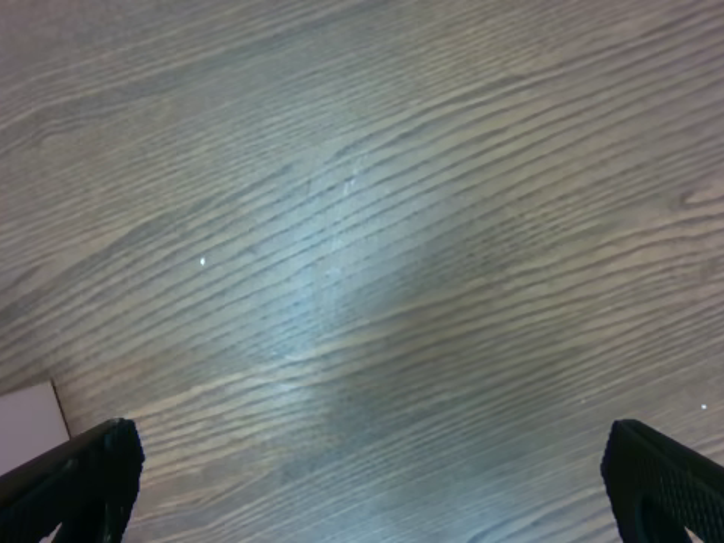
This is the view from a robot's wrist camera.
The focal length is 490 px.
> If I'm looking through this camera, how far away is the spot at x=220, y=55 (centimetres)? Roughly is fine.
34
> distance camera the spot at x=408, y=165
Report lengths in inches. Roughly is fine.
13
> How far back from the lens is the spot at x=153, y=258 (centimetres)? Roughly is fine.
34
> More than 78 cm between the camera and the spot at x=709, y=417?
No
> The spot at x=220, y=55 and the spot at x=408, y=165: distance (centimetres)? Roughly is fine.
15
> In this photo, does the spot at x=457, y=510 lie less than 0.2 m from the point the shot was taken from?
No
